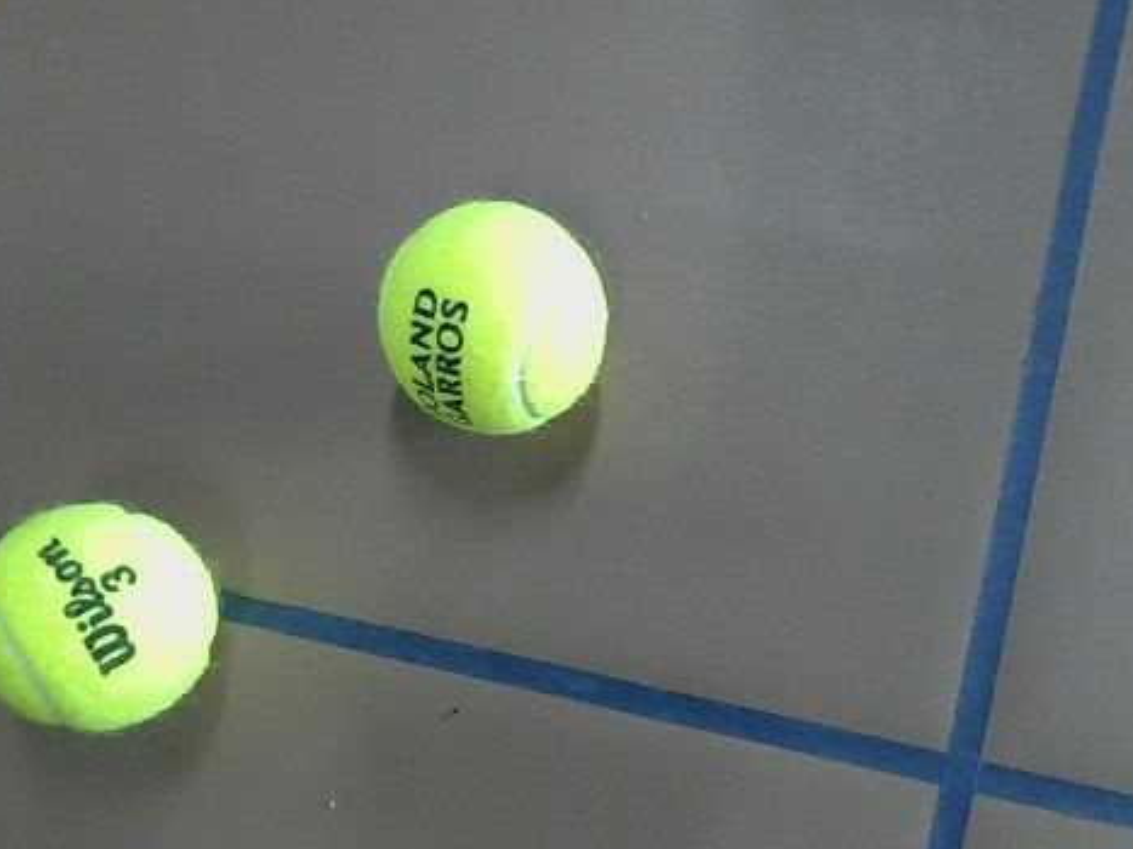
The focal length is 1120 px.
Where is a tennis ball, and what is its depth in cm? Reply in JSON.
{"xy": [491, 292], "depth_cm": 30.6}
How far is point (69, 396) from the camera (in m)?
0.38
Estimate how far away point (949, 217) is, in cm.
36.4
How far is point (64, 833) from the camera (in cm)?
36.6
